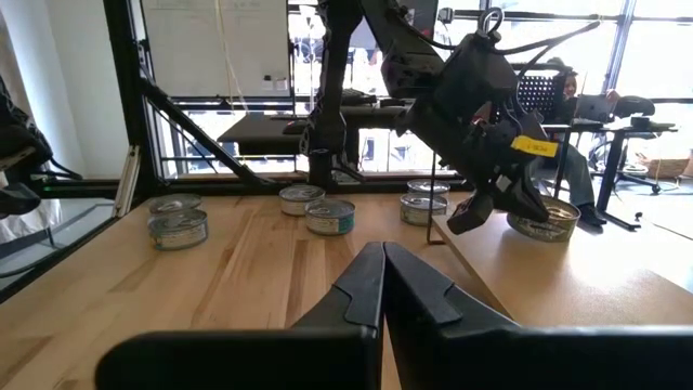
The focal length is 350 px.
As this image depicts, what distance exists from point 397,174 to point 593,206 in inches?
112.55

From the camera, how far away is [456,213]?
0.410m

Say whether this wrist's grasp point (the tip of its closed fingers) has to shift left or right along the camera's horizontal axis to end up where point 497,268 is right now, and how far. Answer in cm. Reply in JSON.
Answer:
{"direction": "right", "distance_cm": 15.0}

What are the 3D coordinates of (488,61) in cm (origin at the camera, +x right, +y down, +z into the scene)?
(14.0, -14.0, 36.2)

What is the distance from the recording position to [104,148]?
320.9 centimetres

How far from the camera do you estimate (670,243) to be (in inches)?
102.51

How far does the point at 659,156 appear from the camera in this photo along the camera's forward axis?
11.668ft

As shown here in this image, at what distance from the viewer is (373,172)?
2.810 ft

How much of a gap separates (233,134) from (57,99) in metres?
3.170

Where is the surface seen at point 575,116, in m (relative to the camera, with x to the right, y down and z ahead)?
(1.630, -0.588, 2.566)

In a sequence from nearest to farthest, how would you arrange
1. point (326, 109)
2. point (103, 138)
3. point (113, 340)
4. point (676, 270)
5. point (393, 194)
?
1. point (113, 340)
2. point (326, 109)
3. point (393, 194)
4. point (676, 270)
5. point (103, 138)

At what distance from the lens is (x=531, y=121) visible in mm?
380

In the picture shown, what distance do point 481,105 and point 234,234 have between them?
415 millimetres

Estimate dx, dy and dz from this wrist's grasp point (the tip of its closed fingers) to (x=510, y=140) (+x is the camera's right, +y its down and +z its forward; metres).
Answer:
(0.159, -0.079, 0.270)

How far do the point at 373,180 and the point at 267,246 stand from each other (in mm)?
346

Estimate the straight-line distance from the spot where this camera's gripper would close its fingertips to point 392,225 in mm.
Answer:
508

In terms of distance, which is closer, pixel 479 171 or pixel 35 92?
pixel 479 171

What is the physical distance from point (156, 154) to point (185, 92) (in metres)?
3.225

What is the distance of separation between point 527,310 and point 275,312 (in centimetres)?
25.4

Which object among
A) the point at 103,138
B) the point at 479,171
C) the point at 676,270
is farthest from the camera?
the point at 103,138

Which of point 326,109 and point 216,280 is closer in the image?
point 216,280

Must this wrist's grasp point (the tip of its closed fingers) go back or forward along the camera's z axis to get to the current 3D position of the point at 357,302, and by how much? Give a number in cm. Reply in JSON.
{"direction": "back", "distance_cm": 4.2}

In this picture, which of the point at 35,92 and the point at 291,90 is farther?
the point at 291,90

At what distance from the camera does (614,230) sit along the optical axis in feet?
9.262

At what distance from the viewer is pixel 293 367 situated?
0.036 meters

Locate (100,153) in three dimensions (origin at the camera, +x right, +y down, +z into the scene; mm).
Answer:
(-2342, -399, 3219)

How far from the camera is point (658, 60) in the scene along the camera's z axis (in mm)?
3404
